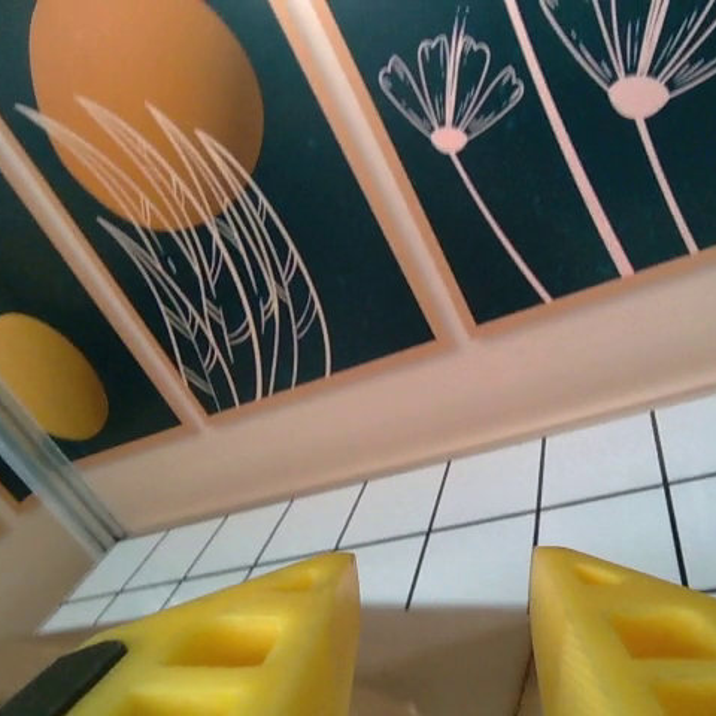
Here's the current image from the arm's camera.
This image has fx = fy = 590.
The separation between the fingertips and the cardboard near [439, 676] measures 321 mm.
